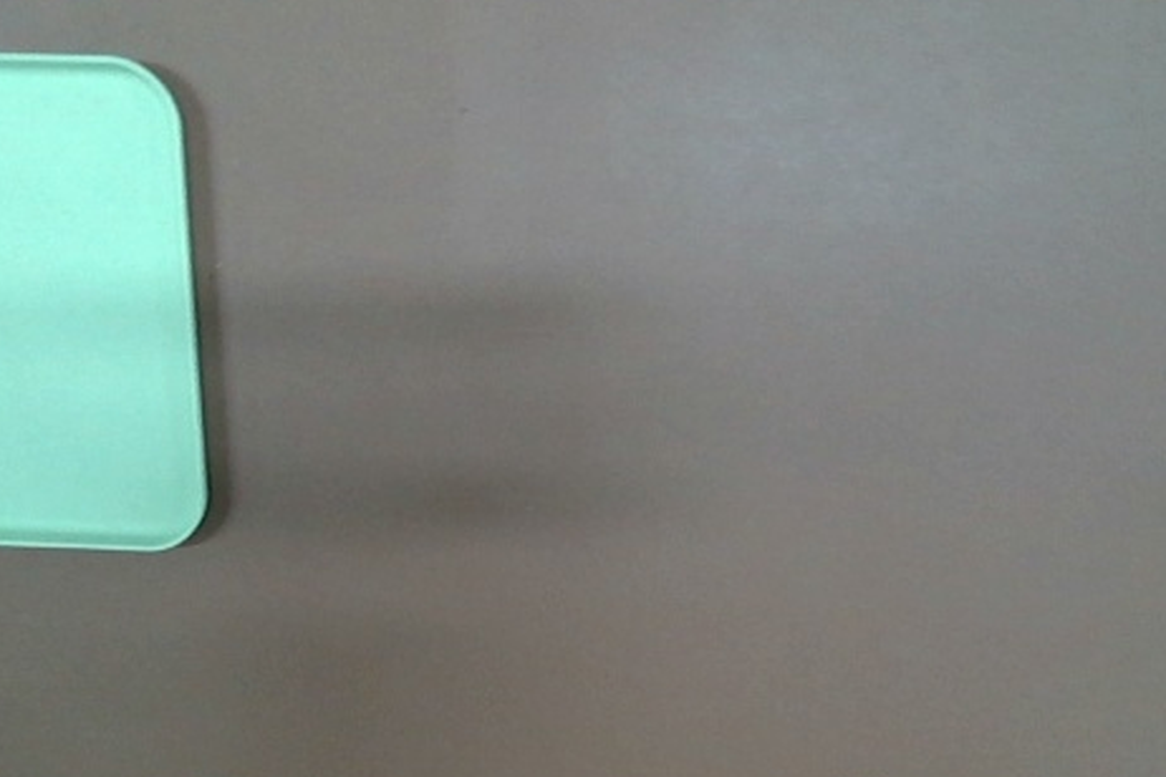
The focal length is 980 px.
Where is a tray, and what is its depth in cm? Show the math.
Position in the image: (3, 192)
Edge pixels: (2, 56), (2, 543)
Size in the image = 543 - 56 = 487 px
Physical size: about 26.9 cm
Depth = focal length * physical size / size in the image = 980 * 26.9 / 487 = 54.1 cm
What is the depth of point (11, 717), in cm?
59.7
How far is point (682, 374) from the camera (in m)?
0.531
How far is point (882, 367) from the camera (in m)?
0.526
